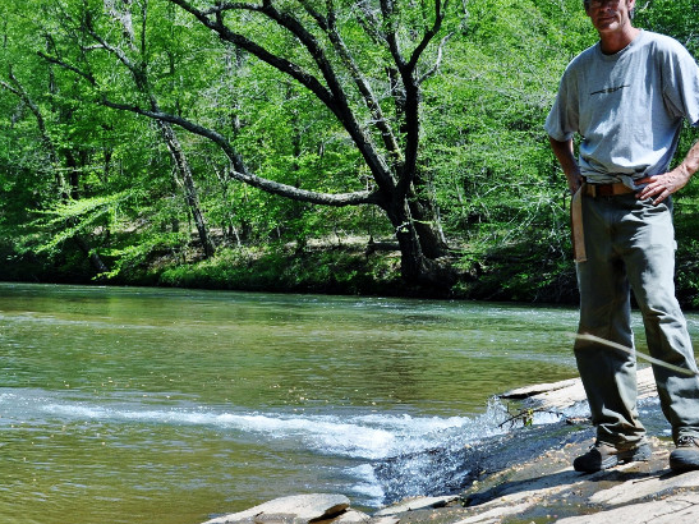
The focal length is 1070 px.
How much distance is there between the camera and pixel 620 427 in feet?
15.2

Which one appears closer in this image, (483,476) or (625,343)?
(625,343)

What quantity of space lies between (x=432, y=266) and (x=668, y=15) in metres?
7.25

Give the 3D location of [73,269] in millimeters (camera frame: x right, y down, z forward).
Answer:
(-8295, 214, 31688)

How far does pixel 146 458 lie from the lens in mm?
6582

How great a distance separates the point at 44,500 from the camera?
5.56 m

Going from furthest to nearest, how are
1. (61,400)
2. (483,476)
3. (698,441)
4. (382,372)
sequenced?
(382,372) > (61,400) > (483,476) > (698,441)

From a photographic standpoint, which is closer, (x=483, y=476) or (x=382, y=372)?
(x=483, y=476)

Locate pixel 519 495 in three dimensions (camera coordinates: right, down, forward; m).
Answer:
(0.71, 0.98, 4.56)

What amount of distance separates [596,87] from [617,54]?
0.53 feet

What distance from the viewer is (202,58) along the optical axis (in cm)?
2612

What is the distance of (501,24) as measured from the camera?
2195cm

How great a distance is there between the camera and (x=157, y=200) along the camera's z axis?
30.7 metres

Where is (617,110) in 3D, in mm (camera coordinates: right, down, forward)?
(1094, -620, 4394)

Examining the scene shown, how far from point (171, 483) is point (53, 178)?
89.7 feet

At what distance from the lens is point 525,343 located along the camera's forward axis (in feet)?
43.8

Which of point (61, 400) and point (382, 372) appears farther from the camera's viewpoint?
point (382, 372)

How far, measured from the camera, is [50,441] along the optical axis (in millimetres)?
7041

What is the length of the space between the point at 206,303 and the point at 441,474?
15064 mm

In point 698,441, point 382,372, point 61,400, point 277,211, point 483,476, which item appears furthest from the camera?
point 277,211

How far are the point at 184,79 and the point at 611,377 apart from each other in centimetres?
2368

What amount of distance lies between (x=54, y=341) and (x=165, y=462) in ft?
23.5

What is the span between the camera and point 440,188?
75.6 ft
